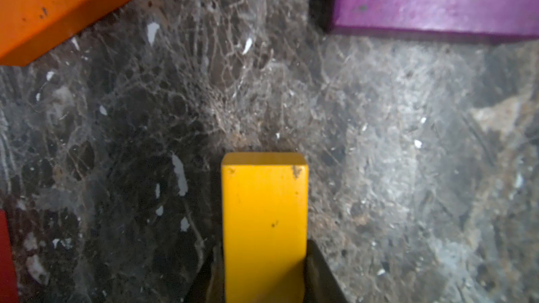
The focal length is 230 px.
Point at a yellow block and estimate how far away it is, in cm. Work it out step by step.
Position in the image: (263, 178)
Endpoints: (223, 242), (306, 242)
Size in the image = 306 - 223 = 83 px
Physical size: about 2.9 cm
Distance from the camera = focal length * physical size / size in the image = 230 * 2.9 / 83 = 8.0 cm
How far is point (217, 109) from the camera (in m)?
0.095
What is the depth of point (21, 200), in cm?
11.8
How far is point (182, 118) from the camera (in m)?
0.098
